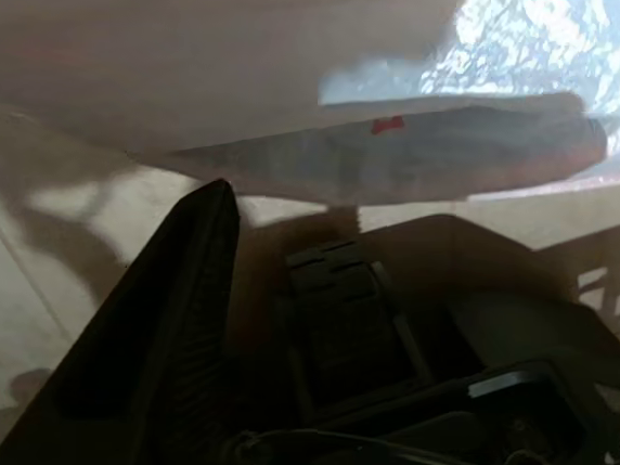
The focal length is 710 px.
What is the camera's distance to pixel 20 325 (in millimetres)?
512

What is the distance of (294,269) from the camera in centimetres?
48.5

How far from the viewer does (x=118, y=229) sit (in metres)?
0.483

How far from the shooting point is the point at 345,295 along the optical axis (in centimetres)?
45.6

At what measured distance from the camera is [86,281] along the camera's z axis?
50.2 centimetres

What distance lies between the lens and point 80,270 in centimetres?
49.7

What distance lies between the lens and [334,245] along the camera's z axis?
50.1 cm

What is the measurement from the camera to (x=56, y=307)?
1.670 feet

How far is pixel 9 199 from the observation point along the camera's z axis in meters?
0.453
